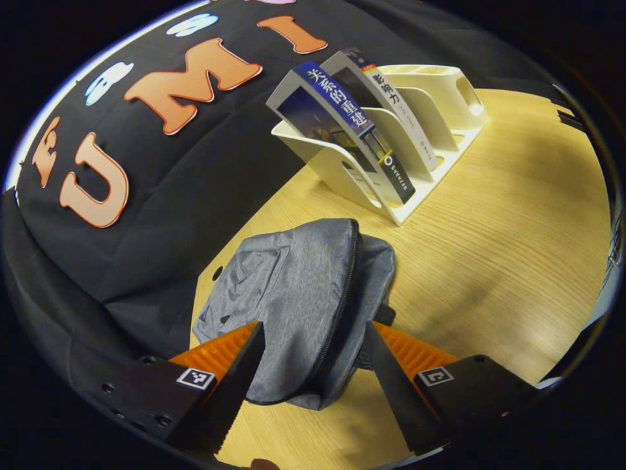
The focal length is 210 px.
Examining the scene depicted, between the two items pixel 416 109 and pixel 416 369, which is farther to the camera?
pixel 416 109

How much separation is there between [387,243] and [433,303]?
0.311ft

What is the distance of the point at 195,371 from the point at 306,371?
128 mm

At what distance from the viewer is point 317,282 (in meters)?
0.230

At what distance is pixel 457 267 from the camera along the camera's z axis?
178 millimetres

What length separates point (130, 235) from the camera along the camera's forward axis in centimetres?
51.9

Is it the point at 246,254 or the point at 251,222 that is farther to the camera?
the point at 251,222

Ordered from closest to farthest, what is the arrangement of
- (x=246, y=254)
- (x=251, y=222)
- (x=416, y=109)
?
1. (x=416, y=109)
2. (x=246, y=254)
3. (x=251, y=222)

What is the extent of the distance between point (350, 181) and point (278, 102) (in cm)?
18.2

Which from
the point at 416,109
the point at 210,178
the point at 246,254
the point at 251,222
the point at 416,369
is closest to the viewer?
the point at 416,369

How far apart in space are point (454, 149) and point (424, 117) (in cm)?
8.1

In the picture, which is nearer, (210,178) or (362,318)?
(362,318)

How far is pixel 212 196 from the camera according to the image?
0.615m

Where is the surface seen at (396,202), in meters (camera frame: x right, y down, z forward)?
(0.126, -0.057, 0.294)

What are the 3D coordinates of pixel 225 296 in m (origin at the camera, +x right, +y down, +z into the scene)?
(-0.177, 0.142, 0.381)

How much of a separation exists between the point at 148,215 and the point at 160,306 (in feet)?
1.541

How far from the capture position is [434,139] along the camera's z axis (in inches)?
11.13

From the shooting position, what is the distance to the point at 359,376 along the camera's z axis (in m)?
0.162

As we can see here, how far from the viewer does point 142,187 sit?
1.552 ft

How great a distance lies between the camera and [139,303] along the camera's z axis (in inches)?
24.30

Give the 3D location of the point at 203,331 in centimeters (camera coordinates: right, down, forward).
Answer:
(-22.4, 22.3, 34.3)

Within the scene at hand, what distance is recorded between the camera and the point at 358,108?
0.658 feet

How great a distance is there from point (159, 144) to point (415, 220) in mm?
685
